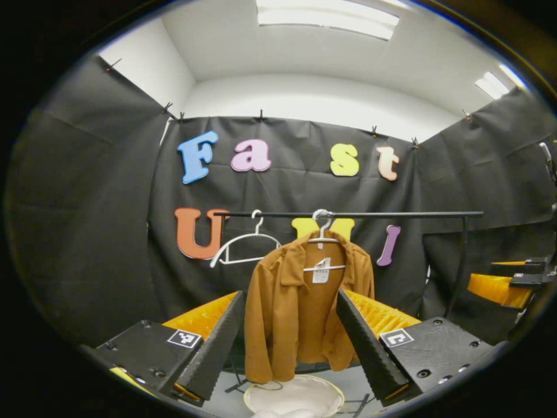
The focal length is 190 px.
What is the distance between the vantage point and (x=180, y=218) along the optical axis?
2.802 feet

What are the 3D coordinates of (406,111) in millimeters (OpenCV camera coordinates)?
(1220, -1104, 1251)

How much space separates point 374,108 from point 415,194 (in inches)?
40.90

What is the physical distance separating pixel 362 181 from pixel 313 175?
0.29m

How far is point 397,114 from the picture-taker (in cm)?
125.6

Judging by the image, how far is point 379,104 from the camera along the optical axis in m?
1.30

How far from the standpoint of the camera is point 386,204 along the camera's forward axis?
2.982 feet

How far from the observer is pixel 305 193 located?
36.12 inches

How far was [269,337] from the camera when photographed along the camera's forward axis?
40.4 cm

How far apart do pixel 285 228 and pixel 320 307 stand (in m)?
0.47

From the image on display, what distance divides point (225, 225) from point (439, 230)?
1.20 meters

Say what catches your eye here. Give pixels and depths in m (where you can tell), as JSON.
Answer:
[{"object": "white laundry hamper", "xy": [294, 396]}, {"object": "black rail", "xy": [351, 213], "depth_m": 0.441}, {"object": "white tag", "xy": [321, 271], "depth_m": 0.485}, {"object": "empty white hanger", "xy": [242, 247]}, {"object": "white ceiling", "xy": [329, 52]}]

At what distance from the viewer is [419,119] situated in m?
1.24

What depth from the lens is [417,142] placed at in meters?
0.94

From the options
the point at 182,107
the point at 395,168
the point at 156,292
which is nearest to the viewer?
the point at 156,292

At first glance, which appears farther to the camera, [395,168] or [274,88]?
[274,88]

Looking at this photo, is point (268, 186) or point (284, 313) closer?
point (284, 313)

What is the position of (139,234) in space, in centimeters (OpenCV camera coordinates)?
(-69.1, 13.5, 72.4)
